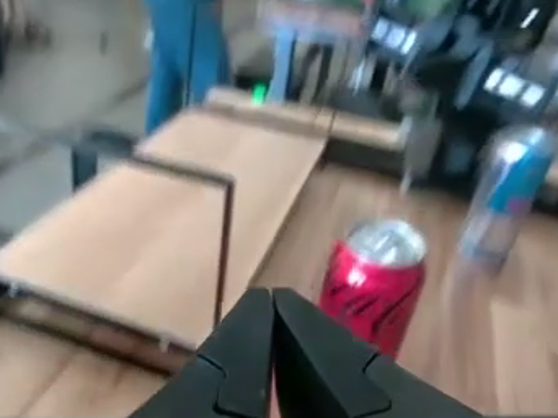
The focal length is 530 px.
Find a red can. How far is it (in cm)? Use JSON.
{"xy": [376, 268], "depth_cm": 33.3}
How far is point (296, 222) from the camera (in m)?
0.596
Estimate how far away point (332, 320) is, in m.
0.088
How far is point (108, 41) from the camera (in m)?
4.098
